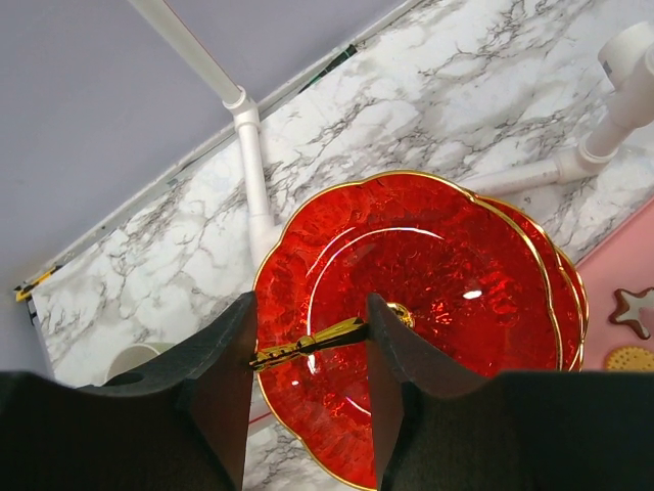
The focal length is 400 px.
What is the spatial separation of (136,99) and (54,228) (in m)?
0.250

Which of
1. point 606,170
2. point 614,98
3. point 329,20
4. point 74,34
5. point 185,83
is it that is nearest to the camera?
point 614,98

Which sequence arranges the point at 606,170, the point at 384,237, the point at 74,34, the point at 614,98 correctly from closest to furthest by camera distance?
the point at 384,237
the point at 614,98
the point at 74,34
the point at 606,170

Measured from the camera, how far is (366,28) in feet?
1.750

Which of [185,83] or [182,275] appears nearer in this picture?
[185,83]

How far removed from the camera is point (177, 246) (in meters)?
0.547

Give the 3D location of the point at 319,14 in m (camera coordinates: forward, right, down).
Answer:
(0.491, -0.014, -0.291)

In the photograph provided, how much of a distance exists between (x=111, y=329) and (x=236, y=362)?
54.9 centimetres

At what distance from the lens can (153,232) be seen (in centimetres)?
56.3

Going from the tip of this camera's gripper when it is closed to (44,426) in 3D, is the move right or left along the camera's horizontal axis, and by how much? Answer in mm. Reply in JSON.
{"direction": "left", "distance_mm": 18}

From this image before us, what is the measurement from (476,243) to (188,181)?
47.0 cm

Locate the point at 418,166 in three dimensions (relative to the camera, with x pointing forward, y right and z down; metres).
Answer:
(0.474, 0.104, -0.100)

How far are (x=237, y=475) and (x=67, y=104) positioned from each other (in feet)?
1.541

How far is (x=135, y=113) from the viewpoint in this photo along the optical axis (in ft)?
1.556

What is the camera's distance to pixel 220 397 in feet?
0.245

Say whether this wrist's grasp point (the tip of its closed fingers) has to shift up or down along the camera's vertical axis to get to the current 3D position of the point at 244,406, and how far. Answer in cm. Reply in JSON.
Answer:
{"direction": "down", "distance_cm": 1.8}

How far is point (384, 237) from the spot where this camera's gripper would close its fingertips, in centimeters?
7.3

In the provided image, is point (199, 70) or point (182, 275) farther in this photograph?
point (182, 275)

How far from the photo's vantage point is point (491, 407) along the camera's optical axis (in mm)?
33

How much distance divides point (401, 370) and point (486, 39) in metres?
0.521

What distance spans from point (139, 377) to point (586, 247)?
447 millimetres

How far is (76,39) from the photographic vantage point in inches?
14.69

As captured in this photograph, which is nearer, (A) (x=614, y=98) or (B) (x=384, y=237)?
(B) (x=384, y=237)

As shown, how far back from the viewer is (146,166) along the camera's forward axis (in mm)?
559

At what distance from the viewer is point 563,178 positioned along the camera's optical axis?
40.7 centimetres

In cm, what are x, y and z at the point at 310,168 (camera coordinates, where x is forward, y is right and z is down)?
(51.3, -2.6, -10.5)

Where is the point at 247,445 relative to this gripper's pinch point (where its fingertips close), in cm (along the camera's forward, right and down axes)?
(-5.1, -1.4, 2.9)
